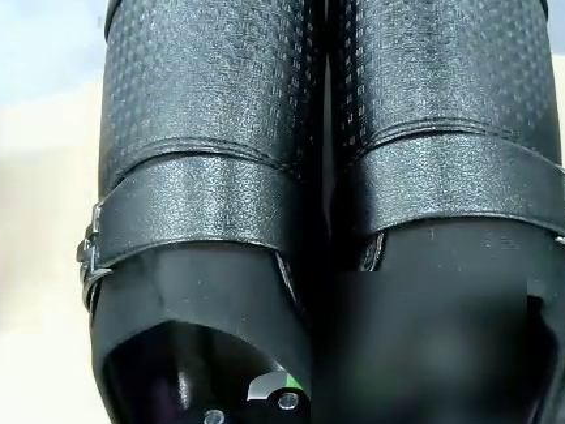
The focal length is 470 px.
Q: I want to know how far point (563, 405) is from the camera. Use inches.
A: That's 10.6 inches.
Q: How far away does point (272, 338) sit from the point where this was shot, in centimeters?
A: Depth: 10.3 centimeters.
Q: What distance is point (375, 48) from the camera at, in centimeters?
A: It's about 11.9 centimeters away.
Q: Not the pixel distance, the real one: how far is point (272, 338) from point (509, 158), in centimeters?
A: Estimated: 6.9 centimeters.
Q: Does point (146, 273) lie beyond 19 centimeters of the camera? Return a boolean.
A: False
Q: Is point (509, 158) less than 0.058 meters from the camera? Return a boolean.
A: False
